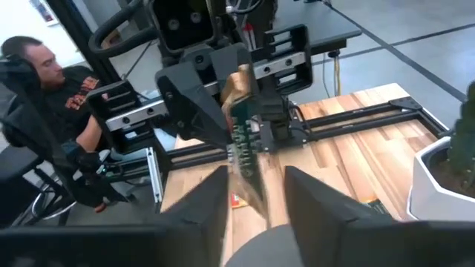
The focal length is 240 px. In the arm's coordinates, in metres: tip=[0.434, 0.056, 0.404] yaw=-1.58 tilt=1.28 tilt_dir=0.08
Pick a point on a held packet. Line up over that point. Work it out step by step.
Held packet: at (245, 144)
Spot straight below the gripper: below the picture
Gap right in the picture ≈ -0.004 m
Gap up in the picture ≈ 0.017 m
Picture right, in the arm's axes = (cos(yaw), sin(yaw)) = (cos(-1.58), sin(-1.58)) = (-0.009, -1.000)
Picture up, in the arm's axes = (-sin(yaw), cos(yaw)) = (1.000, -0.009)
Move = gap right × picture right + gap up × picture up = -0.004 × (-0.009, -1.000) + 0.017 × (1.000, -0.009) = (0.017, 0.004) m
Target = tip + move = (0.434, 0.056) + (0.017, 0.004) = (0.451, 0.060) m
Length of the move = √(0.017² + 0.004²) = 0.017 m
Lined up before moving (within 0.02 m)? 0.017 < 0.02, so yes
